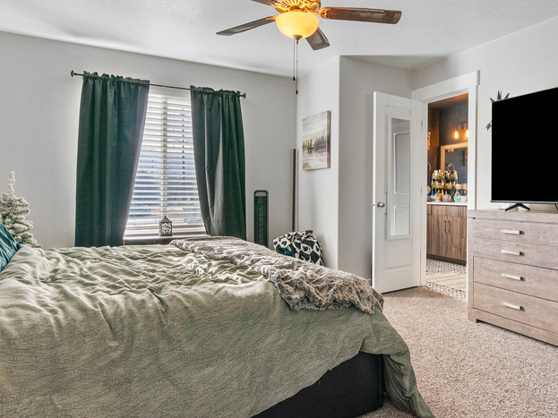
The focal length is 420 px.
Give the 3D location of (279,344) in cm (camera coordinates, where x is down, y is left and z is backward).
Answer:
(56, -1, -179)

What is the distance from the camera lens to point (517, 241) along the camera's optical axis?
296 cm

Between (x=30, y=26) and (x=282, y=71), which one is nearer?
(x=30, y=26)

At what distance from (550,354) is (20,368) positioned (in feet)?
9.51

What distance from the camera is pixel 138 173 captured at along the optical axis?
4567 mm

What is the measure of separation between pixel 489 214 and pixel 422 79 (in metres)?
2.02

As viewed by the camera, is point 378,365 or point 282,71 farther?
point 282,71

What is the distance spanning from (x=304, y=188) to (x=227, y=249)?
2399mm

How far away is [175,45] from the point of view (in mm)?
4137

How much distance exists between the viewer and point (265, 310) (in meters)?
1.80

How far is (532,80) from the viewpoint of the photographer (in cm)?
325

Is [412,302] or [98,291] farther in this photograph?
[412,302]

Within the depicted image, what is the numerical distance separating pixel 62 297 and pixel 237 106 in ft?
11.0

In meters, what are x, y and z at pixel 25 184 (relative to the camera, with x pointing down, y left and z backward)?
(-0.23, 2.28, -4.15)

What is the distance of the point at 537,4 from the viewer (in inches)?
113

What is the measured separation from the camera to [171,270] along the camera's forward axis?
2346mm

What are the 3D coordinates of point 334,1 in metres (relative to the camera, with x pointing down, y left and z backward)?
(-1.53, -0.42, -3.02)

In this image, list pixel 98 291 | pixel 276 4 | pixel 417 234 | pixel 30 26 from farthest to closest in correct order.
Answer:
pixel 417 234 > pixel 30 26 > pixel 276 4 > pixel 98 291

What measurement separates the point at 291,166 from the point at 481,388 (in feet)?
11.5

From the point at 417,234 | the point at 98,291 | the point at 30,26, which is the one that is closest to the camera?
the point at 98,291

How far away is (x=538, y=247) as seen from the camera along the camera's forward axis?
9.18 feet

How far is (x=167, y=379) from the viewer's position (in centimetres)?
162

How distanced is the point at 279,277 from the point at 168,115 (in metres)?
3.25
